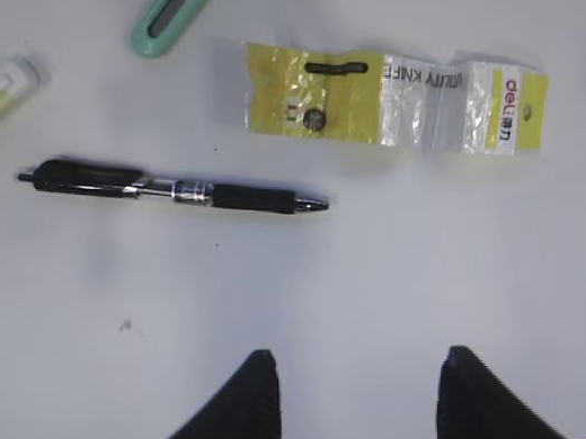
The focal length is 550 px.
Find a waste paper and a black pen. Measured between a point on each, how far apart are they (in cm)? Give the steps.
Waste paper: pixel (392, 95), depth ≈ 24.2 cm
Black pen: pixel (179, 189), depth ≈ 25.9 cm
Offset across the image ≈ 10.6 cm
Depth offset = 25.9 - 24.2 = 1.7 cm
Distance = sqrt(offset across the image^2 + depth offset^2) = sqrt(10.6^2 + 1.7^2) = 10.7 cm
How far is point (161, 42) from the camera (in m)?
0.249
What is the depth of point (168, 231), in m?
0.272
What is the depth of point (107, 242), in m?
0.274
